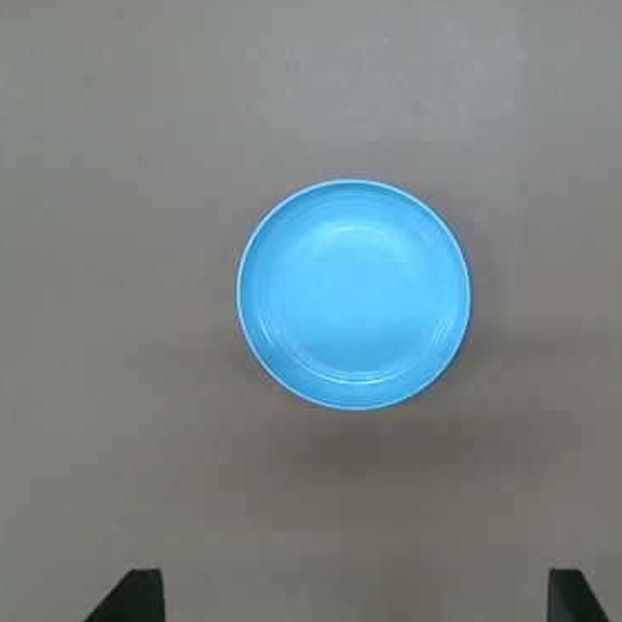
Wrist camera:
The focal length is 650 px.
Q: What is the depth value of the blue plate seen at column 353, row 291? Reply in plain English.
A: In camera coordinates, the blue plate seen at column 353, row 291 has a depth of 56.2 centimeters.
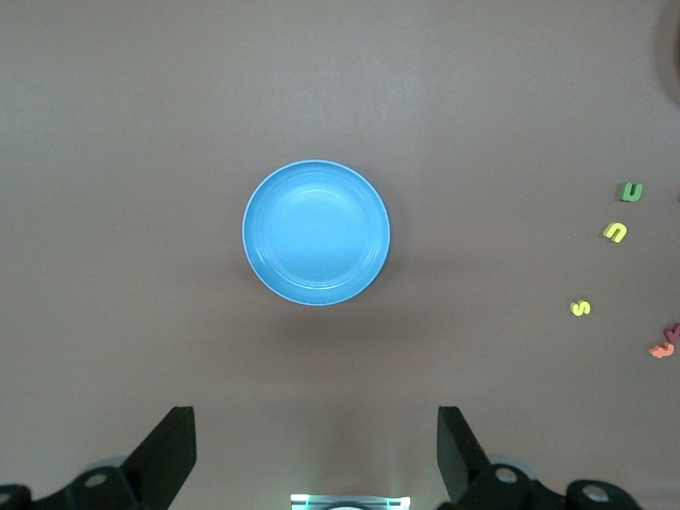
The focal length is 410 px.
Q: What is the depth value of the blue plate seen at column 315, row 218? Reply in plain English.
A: In camera coordinates, the blue plate seen at column 315, row 218 has a depth of 55.9 centimeters.
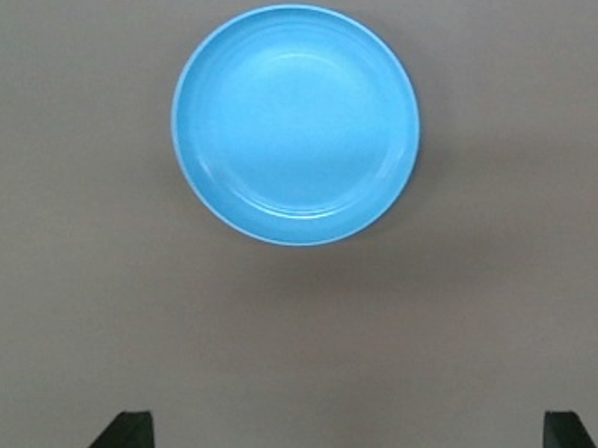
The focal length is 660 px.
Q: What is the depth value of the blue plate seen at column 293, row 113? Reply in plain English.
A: In camera coordinates, the blue plate seen at column 293, row 113 has a depth of 54.0 centimeters.
